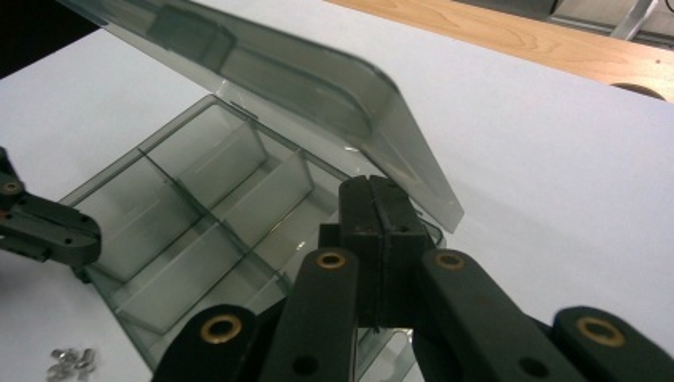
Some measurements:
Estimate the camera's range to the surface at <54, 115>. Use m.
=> It's about 0.337 meters away.
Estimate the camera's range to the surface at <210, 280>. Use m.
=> It's about 0.201 meters away.
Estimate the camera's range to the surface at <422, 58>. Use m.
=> It's about 0.313 meters away.
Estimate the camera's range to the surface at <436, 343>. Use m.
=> It's about 0.067 meters away.
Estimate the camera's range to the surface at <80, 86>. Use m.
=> It's about 0.362 meters away.
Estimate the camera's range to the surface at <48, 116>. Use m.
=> It's about 0.336 meters away.
